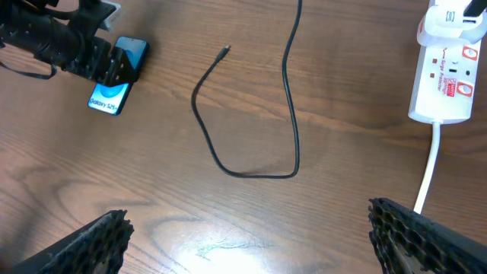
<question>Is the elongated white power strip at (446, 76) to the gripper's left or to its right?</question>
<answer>right</answer>
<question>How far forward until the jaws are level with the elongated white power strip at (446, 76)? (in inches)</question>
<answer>10.2</answer>
